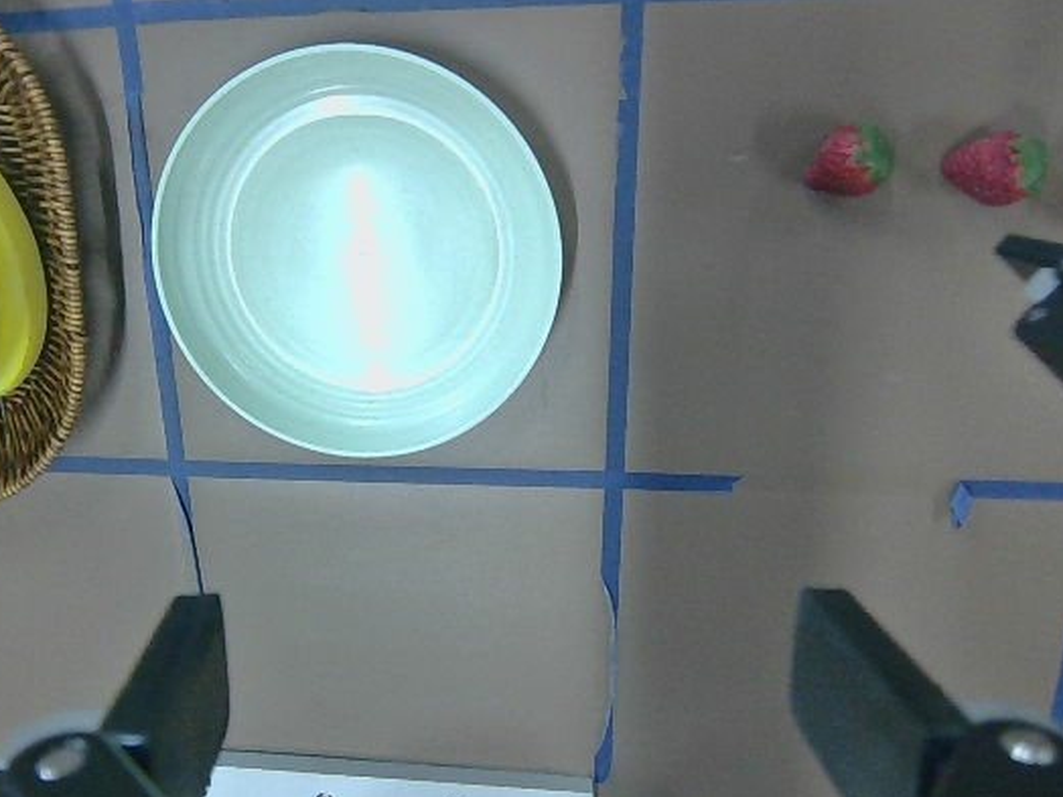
need width of the plate seen at column 358, row 254
(A) 0.20 metres (B) 0.05 metres (C) 0.12 metres (D) 0.08 metres
Answer:
(A)
Tell me the distance between the camera and the plate seen at column 358, row 254.
(A) 0.47 metres (B) 2.21 metres (C) 1.02 metres (D) 0.21 metres
Answer:
(A)
